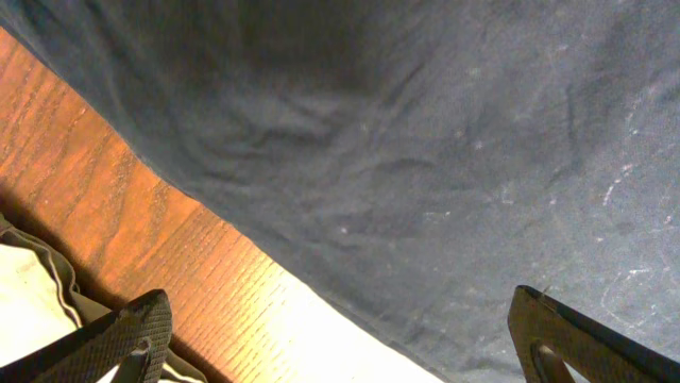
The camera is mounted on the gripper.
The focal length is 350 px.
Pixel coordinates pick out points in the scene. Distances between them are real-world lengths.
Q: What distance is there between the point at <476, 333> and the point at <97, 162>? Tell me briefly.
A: Estimated: 9.3 inches.
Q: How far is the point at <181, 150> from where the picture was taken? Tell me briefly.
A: That's 7.1 inches.
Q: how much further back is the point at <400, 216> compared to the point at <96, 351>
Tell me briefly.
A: By about 4.7 inches.
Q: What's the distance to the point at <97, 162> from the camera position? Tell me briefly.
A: Depth: 7.2 inches.
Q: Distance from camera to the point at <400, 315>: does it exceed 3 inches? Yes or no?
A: yes
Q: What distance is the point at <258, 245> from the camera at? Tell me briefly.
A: The camera is 7.6 inches from the point at <258, 245>.
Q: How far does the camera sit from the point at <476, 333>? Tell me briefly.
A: Estimated at 8.2 inches.
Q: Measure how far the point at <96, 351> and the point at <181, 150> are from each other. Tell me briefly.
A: Looks like 4.9 inches.
